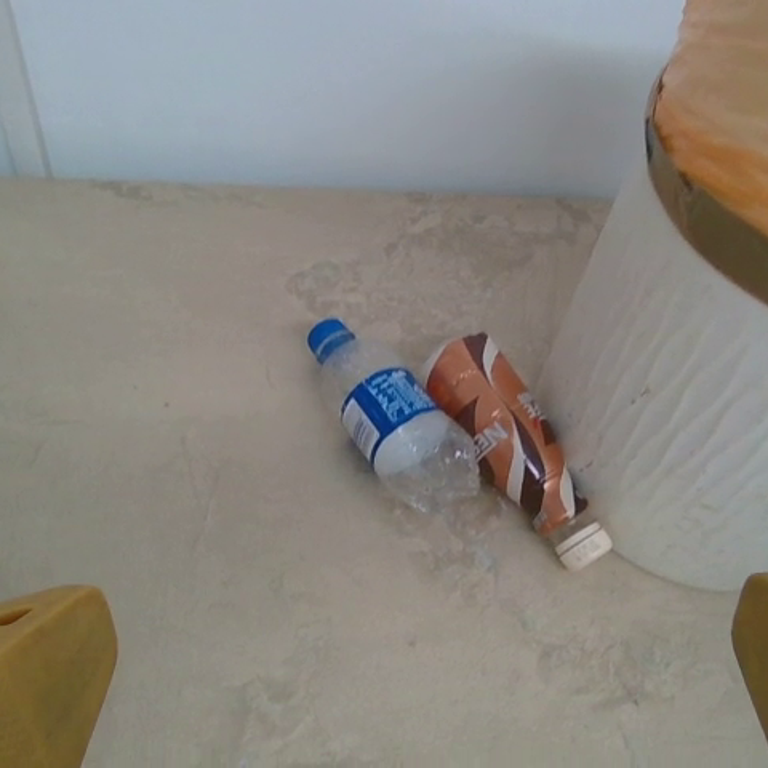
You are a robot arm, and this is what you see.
Looking at the front of a transparency of this image, is the white cap seen at column 584, row 548 on the left or right of the blue-capped bottle seen at column 416, row 448?
a. right b. left
a. right
If each half of the frame held a separate inventory, which half's inventory, right or left, would be missing the white cap seen at column 584, row 548?
a. right b. left
b. left
